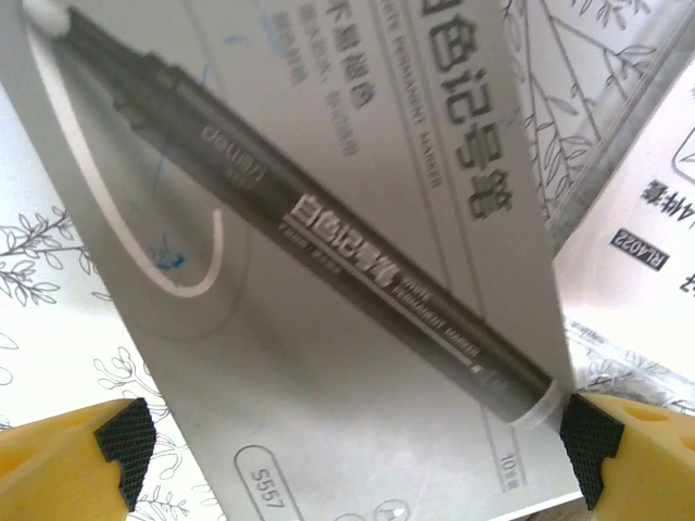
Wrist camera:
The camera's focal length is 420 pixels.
| the point at x=559, y=170 depth from viewpoint | 11cm |
| the point at x=565, y=244 compared to the point at x=92, y=502, nearer | the point at x=92, y=502 |
| the point at x=671, y=389 depth | 13cm |
| camera depth of the point at x=25, y=134 | 10cm |
| the point at x=667, y=442 observed depth | 7cm |
